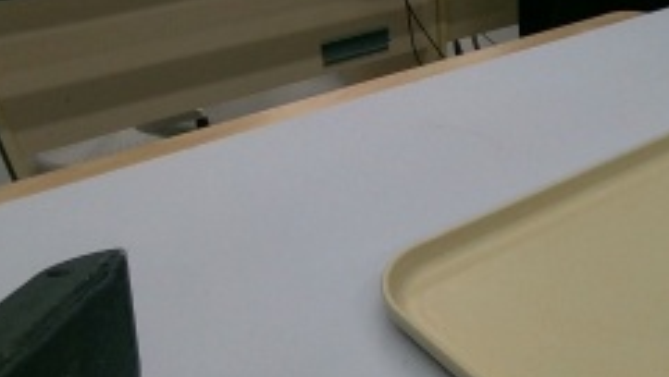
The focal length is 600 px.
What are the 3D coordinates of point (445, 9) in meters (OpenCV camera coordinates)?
(0.307, -0.489, 1.691)

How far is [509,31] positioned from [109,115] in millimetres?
1155

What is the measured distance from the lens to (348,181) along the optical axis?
360 millimetres

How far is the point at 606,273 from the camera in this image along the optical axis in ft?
0.81

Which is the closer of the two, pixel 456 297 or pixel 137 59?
pixel 456 297

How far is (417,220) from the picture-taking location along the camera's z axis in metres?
0.31

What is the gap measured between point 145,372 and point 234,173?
180 millimetres

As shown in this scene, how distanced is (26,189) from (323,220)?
278 millimetres

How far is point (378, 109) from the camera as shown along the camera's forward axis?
464mm

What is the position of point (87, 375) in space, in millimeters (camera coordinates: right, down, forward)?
(-33, 25, 79)

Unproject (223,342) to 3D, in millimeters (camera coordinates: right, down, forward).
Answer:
(-45, 62, 241)

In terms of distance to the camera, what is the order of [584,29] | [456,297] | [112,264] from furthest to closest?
[584,29] → [456,297] → [112,264]

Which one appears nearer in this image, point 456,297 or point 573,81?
point 456,297

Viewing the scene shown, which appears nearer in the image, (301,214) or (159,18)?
(301,214)

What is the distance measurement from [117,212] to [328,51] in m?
1.26

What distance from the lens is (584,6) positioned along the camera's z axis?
1.13 m

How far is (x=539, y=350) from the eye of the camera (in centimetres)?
21.2

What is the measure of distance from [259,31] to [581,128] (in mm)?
1171

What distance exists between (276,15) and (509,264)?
130.4 cm

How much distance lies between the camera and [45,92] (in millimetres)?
1289

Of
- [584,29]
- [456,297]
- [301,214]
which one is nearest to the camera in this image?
[456,297]

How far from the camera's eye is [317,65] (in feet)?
5.13

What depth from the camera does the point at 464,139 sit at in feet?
1.30
